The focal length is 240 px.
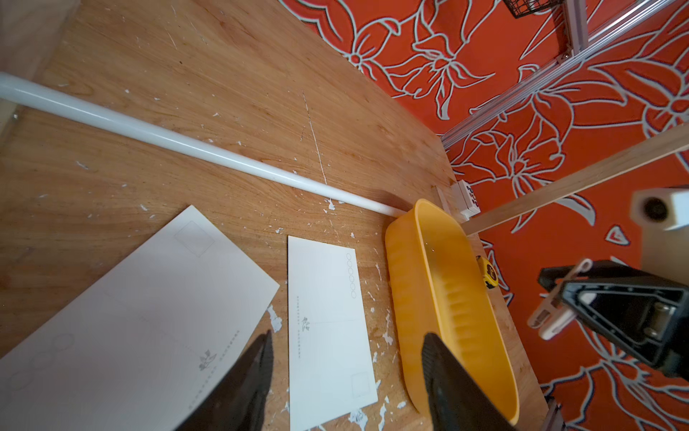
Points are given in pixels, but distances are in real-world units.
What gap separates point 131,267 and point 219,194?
0.08 m

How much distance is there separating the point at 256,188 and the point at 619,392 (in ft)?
2.65

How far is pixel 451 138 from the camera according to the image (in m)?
0.86

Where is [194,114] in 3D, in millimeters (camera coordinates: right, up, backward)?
(-141, 81, -222)

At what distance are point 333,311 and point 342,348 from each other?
32 mm

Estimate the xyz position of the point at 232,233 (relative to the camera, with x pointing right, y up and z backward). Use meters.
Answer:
(-0.096, -0.019, -0.200)

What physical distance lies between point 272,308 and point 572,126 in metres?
0.84

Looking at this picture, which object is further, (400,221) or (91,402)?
(400,221)

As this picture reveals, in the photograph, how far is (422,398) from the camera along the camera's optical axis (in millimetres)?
244

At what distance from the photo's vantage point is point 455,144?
86.5cm

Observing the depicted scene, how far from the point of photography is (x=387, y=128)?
1.751 ft

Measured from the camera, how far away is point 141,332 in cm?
13.9

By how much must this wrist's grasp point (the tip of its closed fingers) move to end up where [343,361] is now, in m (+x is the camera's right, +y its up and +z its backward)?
(-0.005, -0.082, -0.128)

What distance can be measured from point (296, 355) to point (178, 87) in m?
0.24

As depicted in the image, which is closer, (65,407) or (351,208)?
(65,407)

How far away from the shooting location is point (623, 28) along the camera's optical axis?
1.934 feet

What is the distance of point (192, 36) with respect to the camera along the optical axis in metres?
0.26

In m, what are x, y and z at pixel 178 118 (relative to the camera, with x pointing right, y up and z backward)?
(-0.147, 0.073, -0.209)

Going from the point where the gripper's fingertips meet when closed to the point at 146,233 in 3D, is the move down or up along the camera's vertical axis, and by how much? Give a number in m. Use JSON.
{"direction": "up", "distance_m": 0.035}

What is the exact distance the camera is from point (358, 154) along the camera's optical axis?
1.308ft

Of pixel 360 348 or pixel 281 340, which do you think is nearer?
pixel 281 340

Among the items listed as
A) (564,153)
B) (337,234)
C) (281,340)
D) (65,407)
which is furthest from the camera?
(564,153)

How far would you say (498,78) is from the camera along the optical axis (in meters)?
0.70

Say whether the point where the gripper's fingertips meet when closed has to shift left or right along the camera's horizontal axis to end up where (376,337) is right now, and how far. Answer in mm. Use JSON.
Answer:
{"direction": "right", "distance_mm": 30}

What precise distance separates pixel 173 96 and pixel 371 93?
0.42 meters

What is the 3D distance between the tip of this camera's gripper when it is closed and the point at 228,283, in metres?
0.13

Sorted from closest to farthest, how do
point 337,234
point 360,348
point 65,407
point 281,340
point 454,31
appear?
point 65,407 → point 281,340 → point 360,348 → point 337,234 → point 454,31
